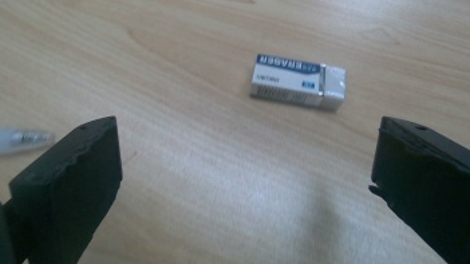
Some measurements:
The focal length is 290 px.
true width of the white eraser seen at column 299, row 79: 2.0 cm
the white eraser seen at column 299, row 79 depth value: 13.5 cm
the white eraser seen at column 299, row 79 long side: 4.3 cm
